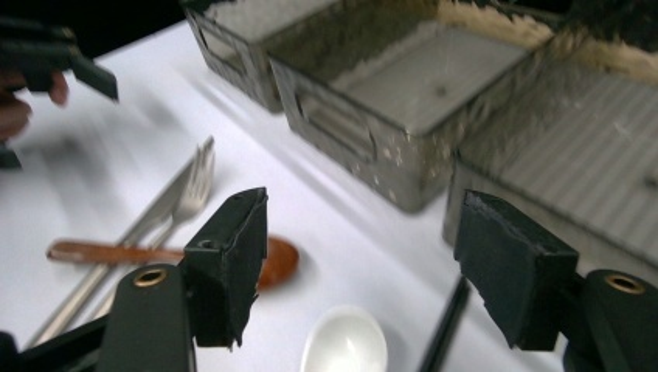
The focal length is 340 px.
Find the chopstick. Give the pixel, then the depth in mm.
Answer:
(444, 326), 183 mm

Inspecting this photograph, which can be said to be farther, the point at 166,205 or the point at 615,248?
the point at 166,205

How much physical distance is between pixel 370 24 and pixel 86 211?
0.302m

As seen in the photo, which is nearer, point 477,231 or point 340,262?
point 477,231

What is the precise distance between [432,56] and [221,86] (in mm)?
235

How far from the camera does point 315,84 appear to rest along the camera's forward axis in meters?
0.223

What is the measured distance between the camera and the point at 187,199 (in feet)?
0.885

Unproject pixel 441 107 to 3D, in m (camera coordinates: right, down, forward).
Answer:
(0.101, -0.070, 0.302)

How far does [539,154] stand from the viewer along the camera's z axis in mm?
253

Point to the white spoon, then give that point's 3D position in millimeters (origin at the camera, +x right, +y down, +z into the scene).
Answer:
[346,341], at (9, 80, 173)

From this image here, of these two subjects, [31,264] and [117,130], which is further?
[117,130]

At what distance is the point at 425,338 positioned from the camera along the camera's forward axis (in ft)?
0.597

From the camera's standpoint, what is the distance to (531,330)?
2.75 inches

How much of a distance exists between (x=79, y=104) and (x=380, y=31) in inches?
14.26

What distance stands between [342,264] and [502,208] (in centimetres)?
14.5

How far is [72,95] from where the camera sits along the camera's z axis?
16.54 inches

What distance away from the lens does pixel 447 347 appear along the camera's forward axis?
0.176 meters

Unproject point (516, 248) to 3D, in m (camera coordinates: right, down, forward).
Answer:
(0.040, 0.014, 0.072)

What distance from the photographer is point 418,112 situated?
303mm
